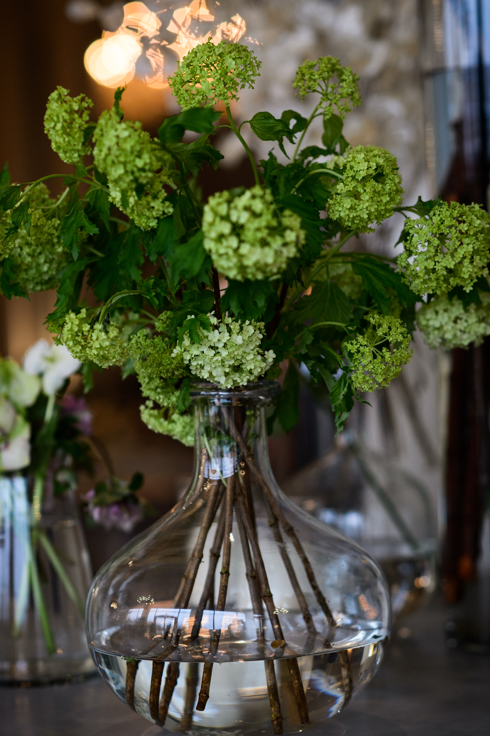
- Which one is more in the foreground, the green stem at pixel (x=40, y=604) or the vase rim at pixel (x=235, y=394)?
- the vase rim
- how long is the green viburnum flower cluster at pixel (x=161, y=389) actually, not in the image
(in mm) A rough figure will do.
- 78 mm
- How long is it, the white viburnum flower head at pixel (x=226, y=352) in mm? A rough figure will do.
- 65 mm
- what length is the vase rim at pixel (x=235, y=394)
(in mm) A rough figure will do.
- 62 mm
